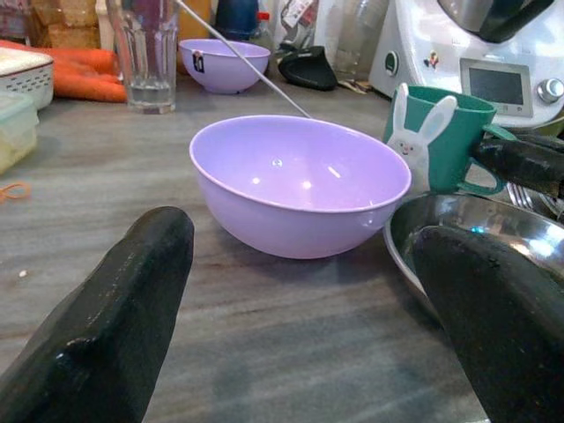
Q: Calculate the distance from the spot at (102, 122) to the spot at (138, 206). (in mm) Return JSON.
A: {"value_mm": 192}
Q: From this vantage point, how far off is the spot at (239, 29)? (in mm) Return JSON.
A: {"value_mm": 618}
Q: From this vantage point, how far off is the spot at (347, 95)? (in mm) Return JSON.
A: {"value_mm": 652}
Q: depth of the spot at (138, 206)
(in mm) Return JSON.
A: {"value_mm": 268}
